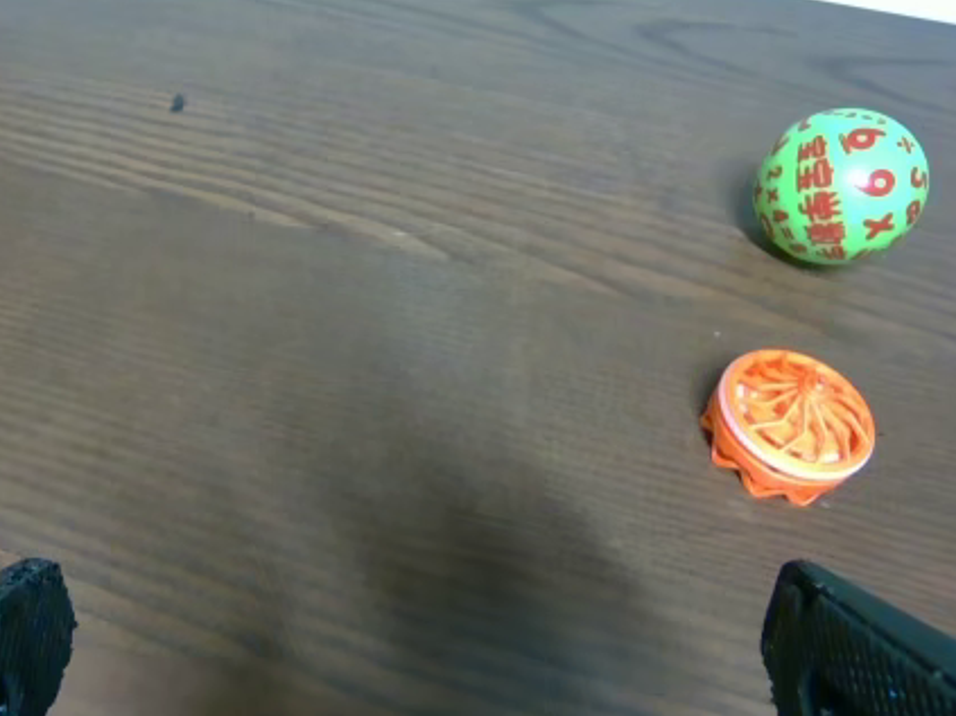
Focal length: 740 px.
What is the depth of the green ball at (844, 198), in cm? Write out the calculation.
Physical size ~ 6.1 cm
Edges: (817, 116), (864, 256)
Size in the image = sqrt((864 - 817)**2 + (256 - 116)**2) = 148 px
Distance from the camera = focal length * physical size / size in the image = 740 * 6.1 / 148 = 30.5 cm
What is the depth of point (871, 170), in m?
0.287
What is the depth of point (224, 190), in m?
0.332
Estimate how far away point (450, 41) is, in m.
0.438
